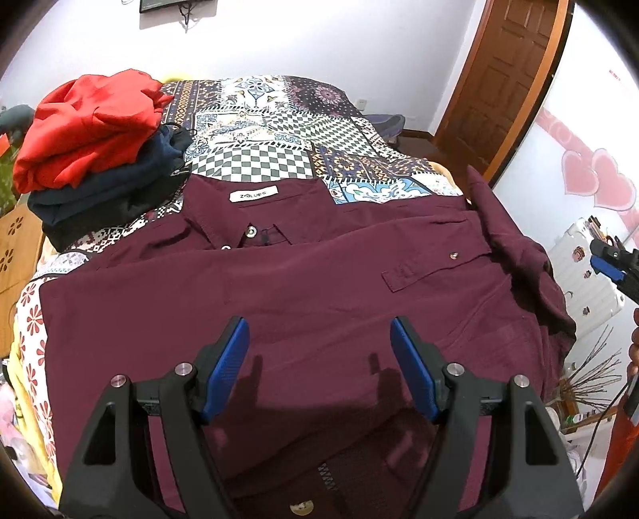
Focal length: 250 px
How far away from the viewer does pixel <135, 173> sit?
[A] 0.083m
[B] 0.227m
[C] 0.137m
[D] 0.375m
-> B
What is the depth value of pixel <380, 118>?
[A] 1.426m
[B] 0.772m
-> A
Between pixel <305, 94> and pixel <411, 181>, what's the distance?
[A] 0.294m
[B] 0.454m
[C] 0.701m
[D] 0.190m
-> B
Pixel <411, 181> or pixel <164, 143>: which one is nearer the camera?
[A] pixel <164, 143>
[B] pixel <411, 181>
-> A
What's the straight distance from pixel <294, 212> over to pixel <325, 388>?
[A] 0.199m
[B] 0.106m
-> A
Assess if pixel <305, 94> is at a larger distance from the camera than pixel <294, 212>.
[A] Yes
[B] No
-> A
